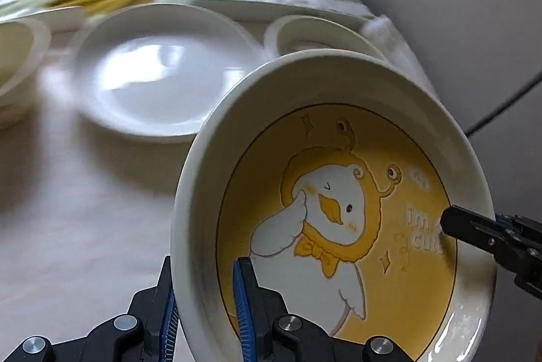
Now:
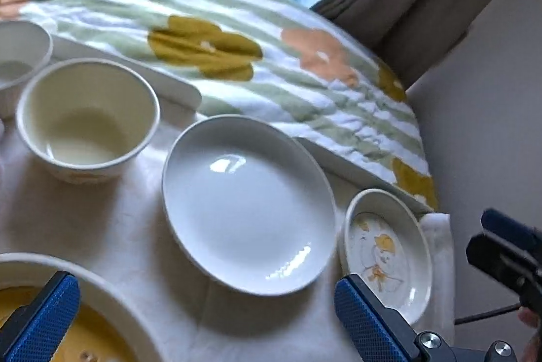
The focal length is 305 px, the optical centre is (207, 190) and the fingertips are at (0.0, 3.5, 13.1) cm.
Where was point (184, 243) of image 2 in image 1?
[116, 127]
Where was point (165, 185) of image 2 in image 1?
[79, 94]
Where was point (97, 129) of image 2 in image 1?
[4, 80]
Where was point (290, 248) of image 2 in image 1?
[220, 90]
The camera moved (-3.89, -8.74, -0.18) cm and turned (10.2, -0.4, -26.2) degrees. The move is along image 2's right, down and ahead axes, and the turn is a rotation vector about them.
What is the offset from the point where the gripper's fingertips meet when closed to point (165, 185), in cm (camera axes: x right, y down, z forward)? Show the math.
In image 1: (79, 94)
Lens distortion: too large to triangulate
Estimated depth: about 25.9 cm
Right of the camera = (x - centre x) * depth / focal length = (165 - 207) * 25.9 / 305 = -3.6 cm
Down from the camera = (y - centre y) * depth / focal length = (185 - 190) * 25.9 / 305 = -0.4 cm
Offset = (right, down, depth) - fingertips = (-3.6, -0.4, 25.9) - (0.0, 3.5, 13.1) = (-3.6, -3.9, 12.8) cm
Between the fingers? no
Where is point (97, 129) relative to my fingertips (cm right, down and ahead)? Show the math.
In image 1: (4, 80)
Lens distortion: too large to triangulate
Estimated depth: about 26.6 cm
Right of the camera: about -10.2 cm
Down from the camera: about -5.7 cm
Offset = (right, down, depth) - fingertips = (-10.2, -5.7, 26.6) - (0.0, 3.5, 13.1) = (-10.2, -9.2, 13.5) cm
Between the fingers? no
